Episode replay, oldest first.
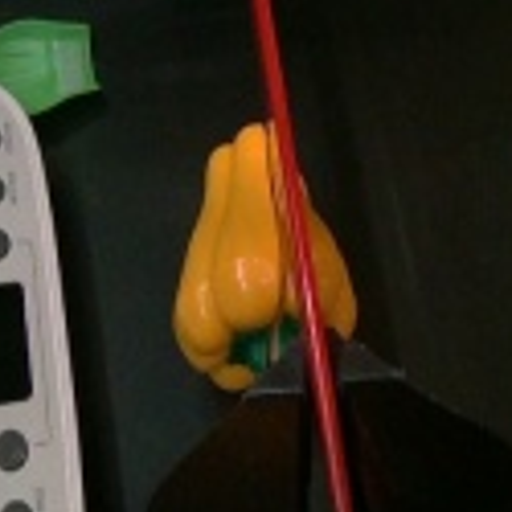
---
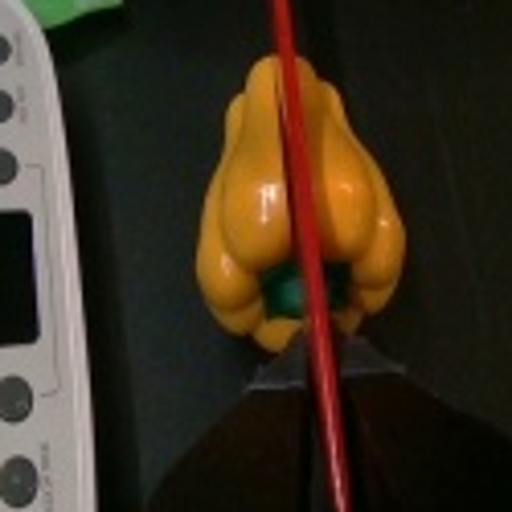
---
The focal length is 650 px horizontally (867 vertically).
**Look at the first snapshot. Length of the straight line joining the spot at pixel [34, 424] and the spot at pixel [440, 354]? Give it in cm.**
~12.6cm.

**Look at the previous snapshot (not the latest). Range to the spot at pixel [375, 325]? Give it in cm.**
~21.4cm.

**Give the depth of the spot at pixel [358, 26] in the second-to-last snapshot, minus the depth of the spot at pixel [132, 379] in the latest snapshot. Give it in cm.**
8.0cm.

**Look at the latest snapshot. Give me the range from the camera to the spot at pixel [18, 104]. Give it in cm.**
~17.6cm.

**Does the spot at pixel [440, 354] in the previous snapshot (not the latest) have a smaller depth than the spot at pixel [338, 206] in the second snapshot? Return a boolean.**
False

